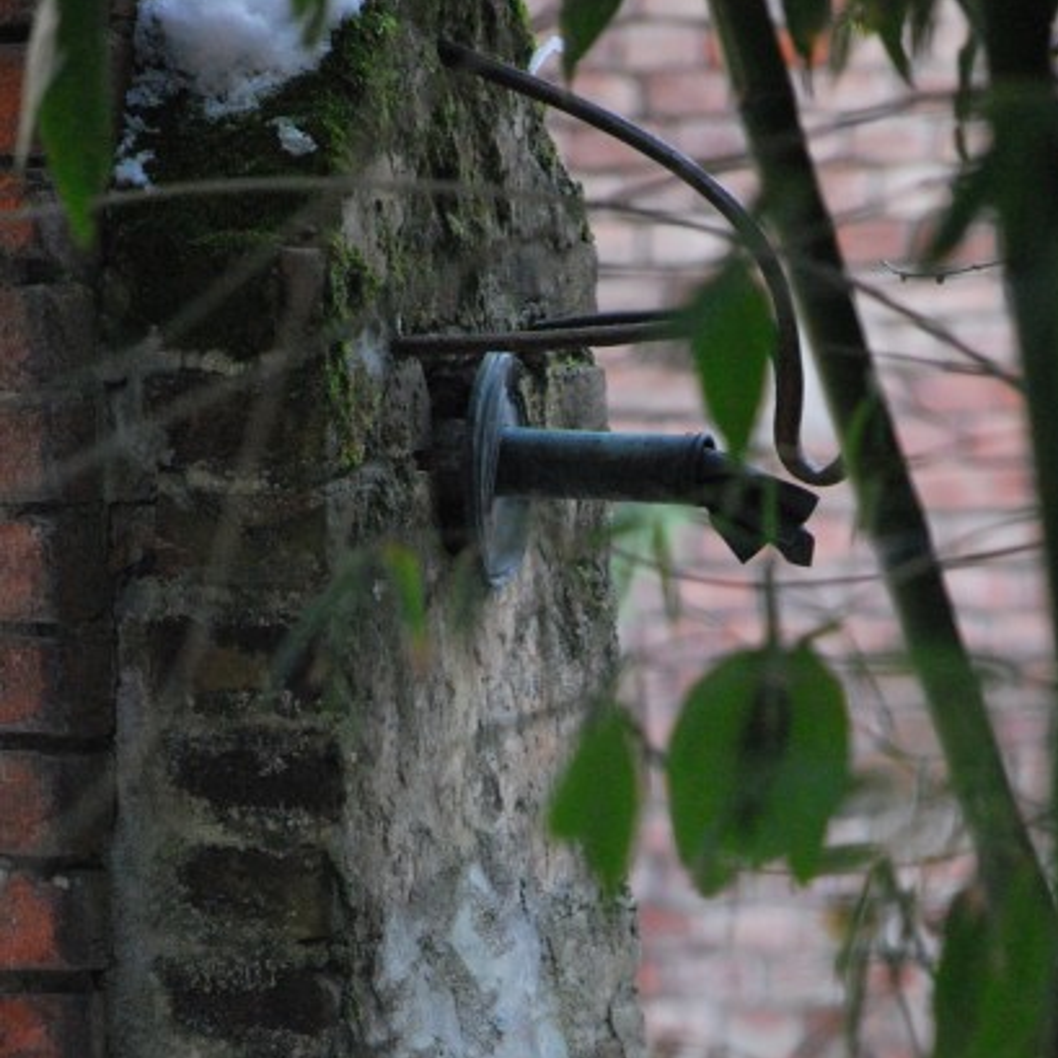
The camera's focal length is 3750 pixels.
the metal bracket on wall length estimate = 22 centimeters
